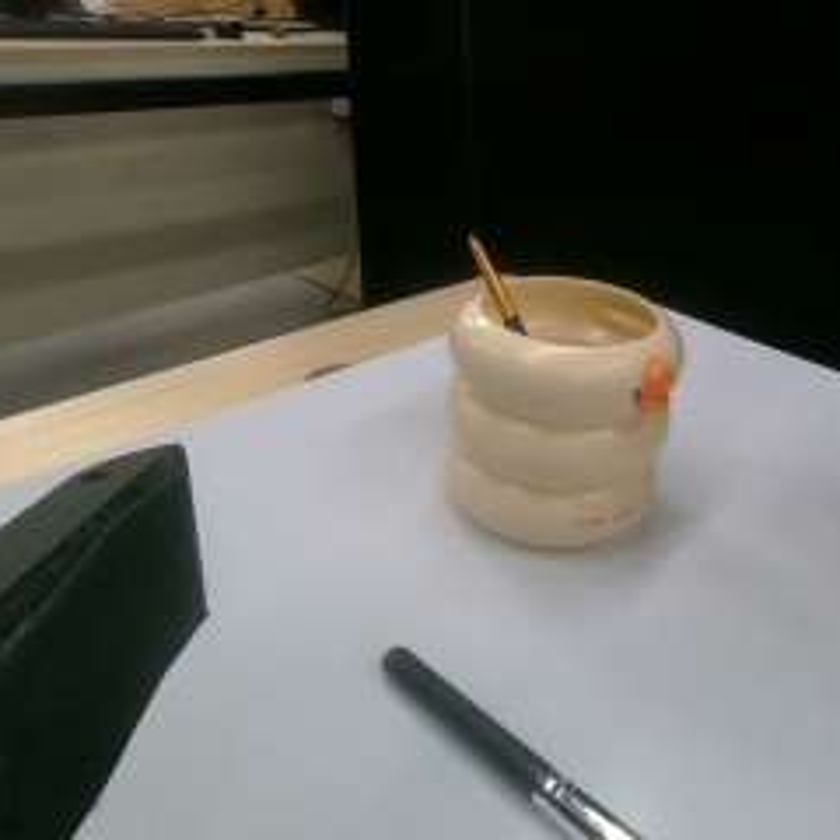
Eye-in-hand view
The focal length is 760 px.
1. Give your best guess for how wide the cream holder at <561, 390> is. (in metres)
roughly 0.093 m
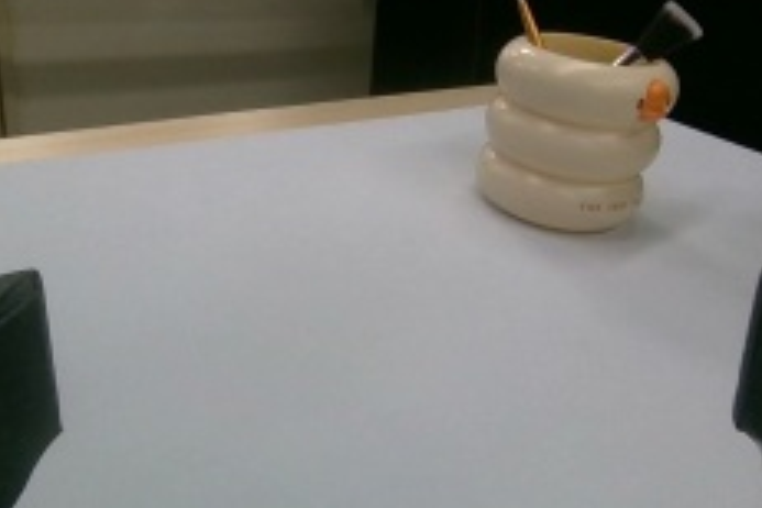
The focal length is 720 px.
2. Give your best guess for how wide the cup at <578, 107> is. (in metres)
roughly 0.094 m
